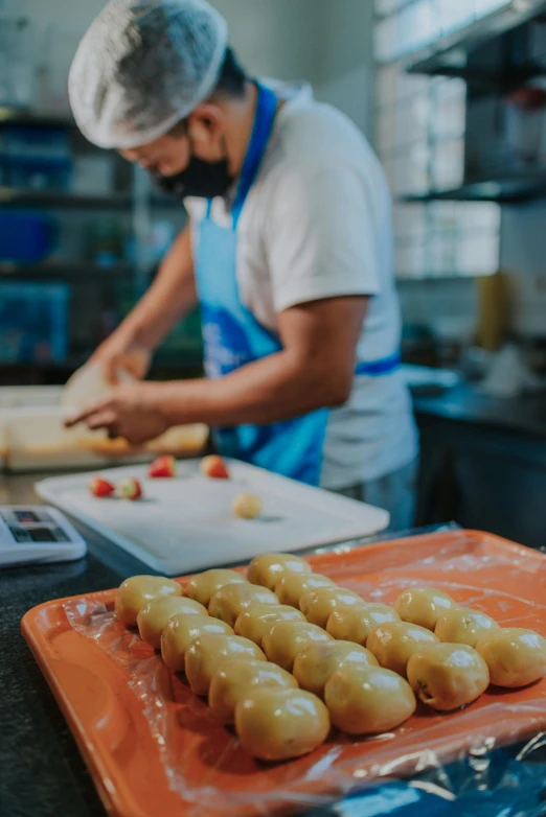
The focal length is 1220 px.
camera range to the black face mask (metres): 1.78
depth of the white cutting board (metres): 1.54
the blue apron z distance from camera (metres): 1.86
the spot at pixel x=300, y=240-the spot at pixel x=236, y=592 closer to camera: spot at pixel x=236, y=592
